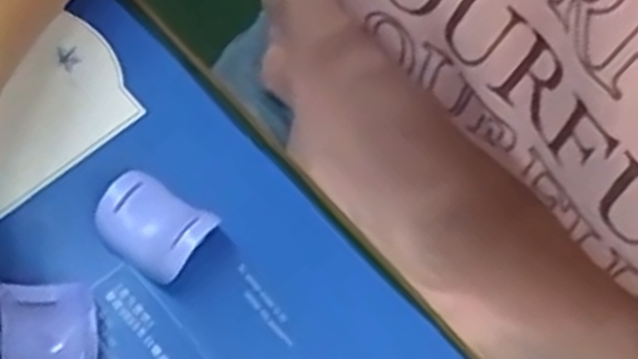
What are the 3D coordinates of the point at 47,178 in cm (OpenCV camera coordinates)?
(-9.6, 0.0, 32.7)

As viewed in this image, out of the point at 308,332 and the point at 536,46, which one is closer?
the point at 536,46

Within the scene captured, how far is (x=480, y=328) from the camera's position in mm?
403

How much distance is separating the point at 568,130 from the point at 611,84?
0.022 m

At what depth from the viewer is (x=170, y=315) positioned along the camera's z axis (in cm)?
31.6

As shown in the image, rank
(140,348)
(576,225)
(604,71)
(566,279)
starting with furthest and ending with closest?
1. (566,279)
2. (140,348)
3. (576,225)
4. (604,71)

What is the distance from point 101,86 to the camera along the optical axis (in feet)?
1.126

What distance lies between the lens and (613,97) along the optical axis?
0.796 ft

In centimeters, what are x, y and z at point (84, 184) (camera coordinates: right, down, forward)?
(-8.3, 0.2, 32.9)

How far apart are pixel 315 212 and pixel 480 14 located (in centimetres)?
10.0

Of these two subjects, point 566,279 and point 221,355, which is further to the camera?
point 566,279

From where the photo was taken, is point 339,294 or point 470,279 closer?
point 339,294

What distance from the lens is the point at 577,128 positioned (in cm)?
25.7

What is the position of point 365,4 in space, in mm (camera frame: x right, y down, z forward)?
(14, -54, 297)

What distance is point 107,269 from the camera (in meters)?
0.318

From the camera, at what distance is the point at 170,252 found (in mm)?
306

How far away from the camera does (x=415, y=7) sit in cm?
28.0

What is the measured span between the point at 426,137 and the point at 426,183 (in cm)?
1.9

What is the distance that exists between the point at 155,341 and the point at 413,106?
0.528 ft

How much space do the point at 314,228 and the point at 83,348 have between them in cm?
9.0

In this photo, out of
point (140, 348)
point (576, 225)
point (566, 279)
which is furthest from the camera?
point (566, 279)

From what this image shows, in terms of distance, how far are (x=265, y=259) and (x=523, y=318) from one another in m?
0.124

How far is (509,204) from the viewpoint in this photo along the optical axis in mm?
392
